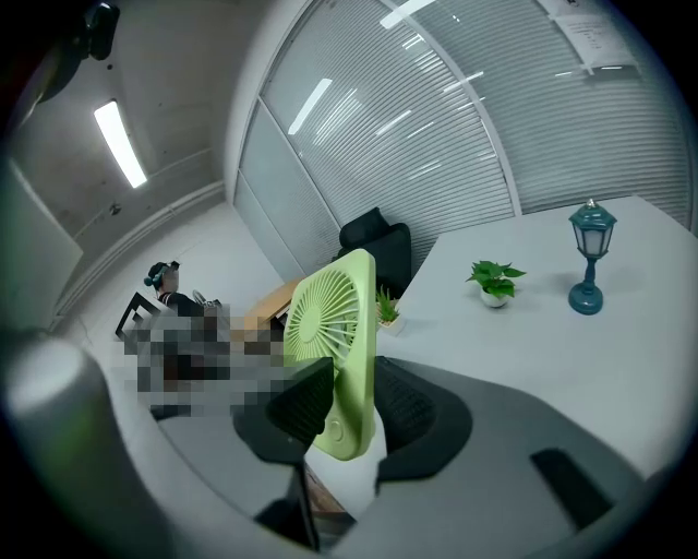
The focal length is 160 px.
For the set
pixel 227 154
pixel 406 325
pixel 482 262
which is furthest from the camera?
pixel 227 154

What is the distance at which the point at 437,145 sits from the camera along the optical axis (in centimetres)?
56.6

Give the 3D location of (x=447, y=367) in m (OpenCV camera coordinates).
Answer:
(0.176, 0.165, 0.253)

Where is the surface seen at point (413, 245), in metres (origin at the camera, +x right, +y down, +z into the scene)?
(0.379, -0.190, 0.947)

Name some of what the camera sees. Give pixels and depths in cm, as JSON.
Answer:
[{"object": "fan", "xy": [329, 329], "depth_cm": 12.6}]

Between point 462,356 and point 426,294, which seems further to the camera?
point 426,294

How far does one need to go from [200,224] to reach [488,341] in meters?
3.756

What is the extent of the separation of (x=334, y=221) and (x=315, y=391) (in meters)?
1.272

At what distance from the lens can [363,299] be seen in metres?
0.119

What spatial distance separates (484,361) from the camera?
21.8cm

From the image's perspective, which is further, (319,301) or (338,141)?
(338,141)

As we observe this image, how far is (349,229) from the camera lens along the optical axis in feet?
3.349

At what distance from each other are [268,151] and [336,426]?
1829 mm

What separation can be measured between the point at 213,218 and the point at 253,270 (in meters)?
1.249

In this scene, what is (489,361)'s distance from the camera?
21.3cm

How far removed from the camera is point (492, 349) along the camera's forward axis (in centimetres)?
22.5

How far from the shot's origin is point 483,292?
29.2 cm

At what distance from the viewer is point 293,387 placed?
0.219 feet
